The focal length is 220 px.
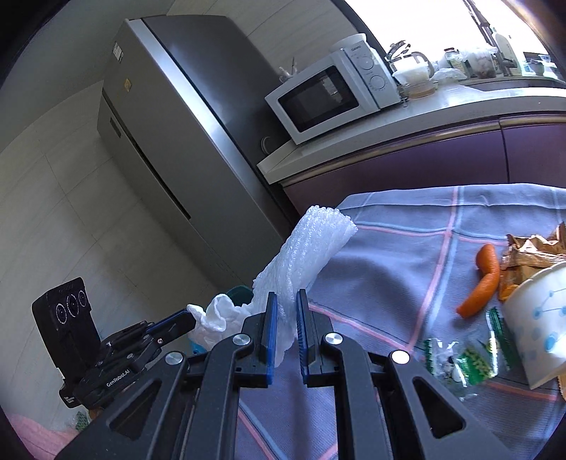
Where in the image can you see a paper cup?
(538, 326)

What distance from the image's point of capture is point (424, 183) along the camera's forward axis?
18.55 inches

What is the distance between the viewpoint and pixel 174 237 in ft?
4.322

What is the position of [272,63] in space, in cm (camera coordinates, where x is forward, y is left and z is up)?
(86.4, 6.3, 96.9)

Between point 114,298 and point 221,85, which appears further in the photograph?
point 114,298

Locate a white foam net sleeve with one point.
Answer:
(308,255)

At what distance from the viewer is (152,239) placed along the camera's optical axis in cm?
126.9

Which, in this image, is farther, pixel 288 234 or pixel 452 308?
pixel 288 234

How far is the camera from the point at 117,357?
11.9cm

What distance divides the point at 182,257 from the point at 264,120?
42.23 inches

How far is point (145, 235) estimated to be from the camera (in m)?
1.234

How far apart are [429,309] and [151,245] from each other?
1503 mm

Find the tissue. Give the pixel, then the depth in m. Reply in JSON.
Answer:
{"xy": [216, 318], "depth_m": 0.153}

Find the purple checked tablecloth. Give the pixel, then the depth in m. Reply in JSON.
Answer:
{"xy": [407, 248], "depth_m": 0.235}

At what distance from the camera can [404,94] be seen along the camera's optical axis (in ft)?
1.828

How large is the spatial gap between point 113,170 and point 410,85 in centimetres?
168.7

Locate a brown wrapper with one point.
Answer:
(531, 251)

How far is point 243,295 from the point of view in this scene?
51.1cm

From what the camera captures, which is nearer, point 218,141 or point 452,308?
point 452,308

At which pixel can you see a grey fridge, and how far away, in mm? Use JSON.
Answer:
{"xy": [170, 142], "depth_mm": 691}

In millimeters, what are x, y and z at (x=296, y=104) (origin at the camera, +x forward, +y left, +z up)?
(685, -46, 522)

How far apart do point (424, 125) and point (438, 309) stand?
0.440 m

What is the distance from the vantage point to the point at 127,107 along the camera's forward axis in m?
0.641
